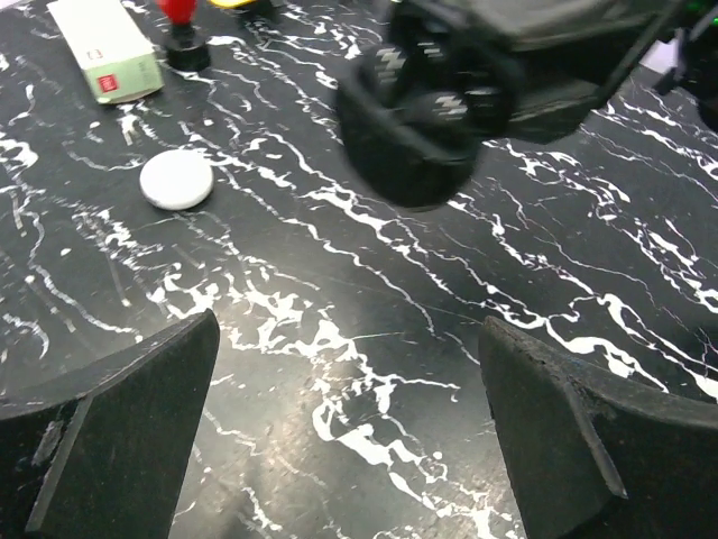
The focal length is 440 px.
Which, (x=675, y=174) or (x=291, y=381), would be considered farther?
(x=675, y=174)

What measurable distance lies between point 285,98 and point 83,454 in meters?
0.373

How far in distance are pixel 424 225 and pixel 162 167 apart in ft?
0.650

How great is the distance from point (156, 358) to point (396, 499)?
7.07 inches

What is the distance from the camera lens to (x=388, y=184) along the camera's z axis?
125 millimetres

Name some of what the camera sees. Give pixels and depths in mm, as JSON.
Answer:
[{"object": "case", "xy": [432, 124], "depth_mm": 108}, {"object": "white round puck", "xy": [177, 179], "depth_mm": 315}]

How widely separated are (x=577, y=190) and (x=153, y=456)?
38.1cm

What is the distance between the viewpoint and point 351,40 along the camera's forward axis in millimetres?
458

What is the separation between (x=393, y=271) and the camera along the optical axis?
312 millimetres

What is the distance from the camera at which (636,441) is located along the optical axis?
66 mm

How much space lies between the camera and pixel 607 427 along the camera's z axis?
0.074 metres

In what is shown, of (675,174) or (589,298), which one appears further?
(675,174)

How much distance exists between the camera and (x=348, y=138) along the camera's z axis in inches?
5.02

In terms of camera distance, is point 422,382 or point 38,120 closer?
point 422,382

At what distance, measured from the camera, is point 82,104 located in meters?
0.367

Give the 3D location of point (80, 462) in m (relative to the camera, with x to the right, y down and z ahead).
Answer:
(-0.047, 0.033, 0.076)

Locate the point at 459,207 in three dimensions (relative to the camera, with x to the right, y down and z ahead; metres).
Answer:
(0.087, -0.052, 0.351)

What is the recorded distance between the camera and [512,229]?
1.129 ft
